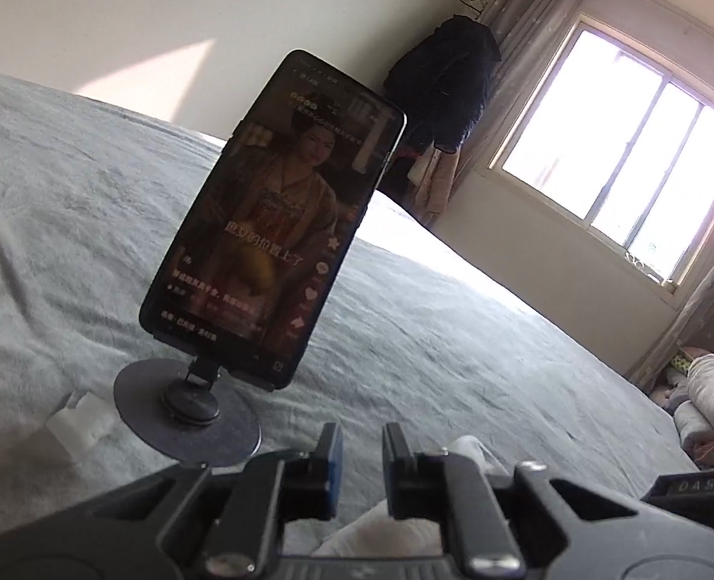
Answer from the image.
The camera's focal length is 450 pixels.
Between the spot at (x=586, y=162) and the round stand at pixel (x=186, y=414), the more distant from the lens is the spot at (x=586, y=162).
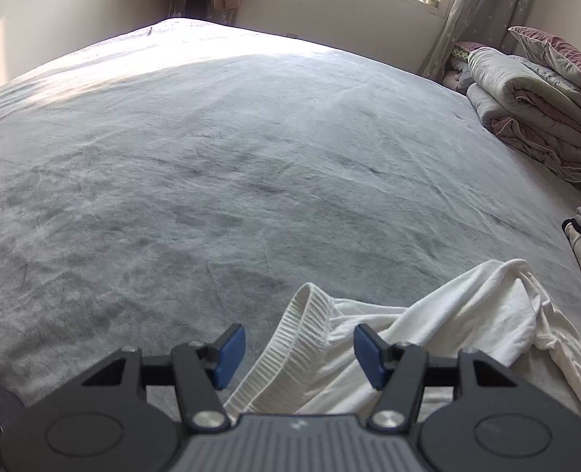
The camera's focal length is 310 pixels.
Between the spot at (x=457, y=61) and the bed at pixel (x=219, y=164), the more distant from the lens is the spot at (x=457, y=61).
